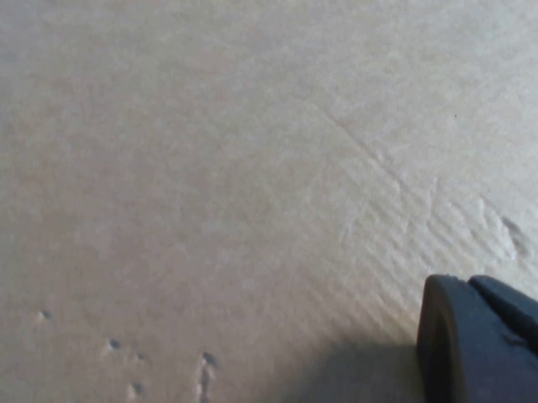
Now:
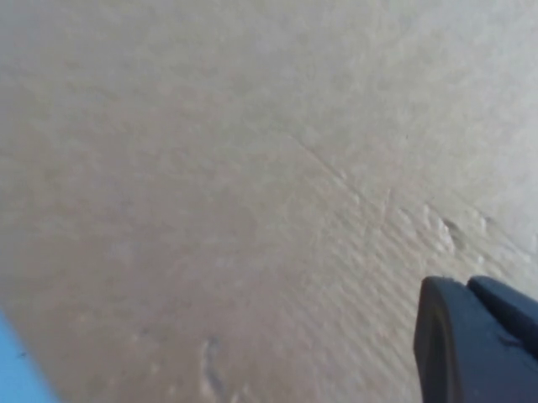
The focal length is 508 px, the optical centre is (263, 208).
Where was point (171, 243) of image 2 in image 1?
[162, 228]
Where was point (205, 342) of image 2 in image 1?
[203, 359]
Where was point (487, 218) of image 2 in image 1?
out of view
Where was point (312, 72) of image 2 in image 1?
[342, 33]
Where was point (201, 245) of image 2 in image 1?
[201, 232]
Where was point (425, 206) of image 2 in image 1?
[480, 201]
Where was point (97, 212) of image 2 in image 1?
[68, 182]
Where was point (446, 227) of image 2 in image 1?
[506, 228]
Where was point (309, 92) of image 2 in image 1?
[339, 56]
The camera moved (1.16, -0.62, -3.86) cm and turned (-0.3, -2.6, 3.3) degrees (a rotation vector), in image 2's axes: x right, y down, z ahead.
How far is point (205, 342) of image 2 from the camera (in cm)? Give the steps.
Same point in image 1: (203, 359)
Lens distortion: small
Corrected for the turn = (203, 359) rotated by (0.3, 2.6, -3.3) degrees = (235, 358)
Disparity in x = 235 - 205 = 30 px
Pixels from centre = 235 - 263 = -28 px
Depth = (focal length * move right - pixels from centre * move ahead) / disparity = (508 * 1.16 - (-28) * (-3.86)) / 30 = (589.28 - 108.08) / 30 = 481.2 / 30 = 16.0 cm
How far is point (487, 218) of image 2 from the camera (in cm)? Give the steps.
Same point in image 1: out of view, so can't triangulate
Depth: about 18.8 cm
